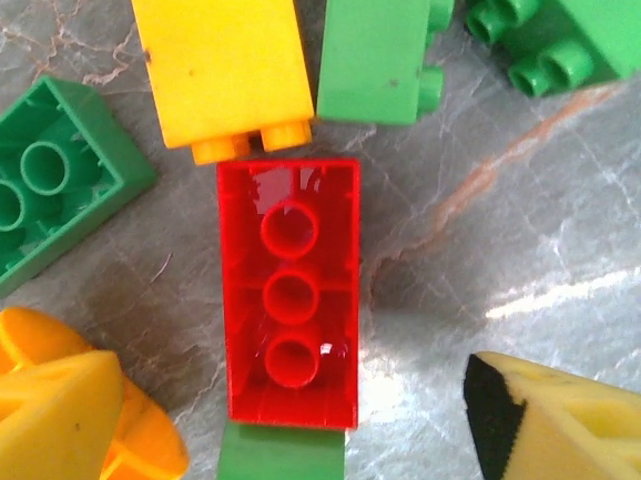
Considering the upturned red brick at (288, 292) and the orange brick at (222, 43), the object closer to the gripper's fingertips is the upturned red brick.
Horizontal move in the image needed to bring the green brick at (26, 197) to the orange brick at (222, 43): right.
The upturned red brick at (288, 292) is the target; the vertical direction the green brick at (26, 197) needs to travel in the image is down.
